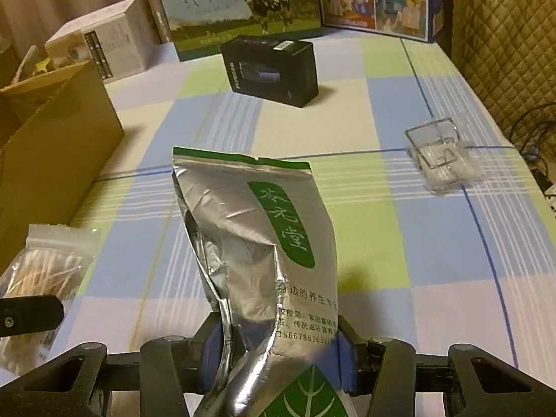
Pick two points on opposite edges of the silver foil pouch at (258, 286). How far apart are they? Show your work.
True size ≈ 4.5 cm
Endpoints: (205, 291), (335, 280)
Size in the image = √((335 − 205)² + (291 − 280)²) = 130 px
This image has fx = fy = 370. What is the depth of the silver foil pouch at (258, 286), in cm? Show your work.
Distance = focal length × true size ÷ size in the image = 370 × 4.5 ÷ 130 = 12.8 cm
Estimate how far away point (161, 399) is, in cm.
6.6
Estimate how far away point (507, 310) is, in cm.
24.4
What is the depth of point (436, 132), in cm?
35.1
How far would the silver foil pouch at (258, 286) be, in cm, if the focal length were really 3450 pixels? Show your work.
Distance = focal length × true size ÷ size in the image = 3450 × 4.5 ÷ 130 = 119.4 cm
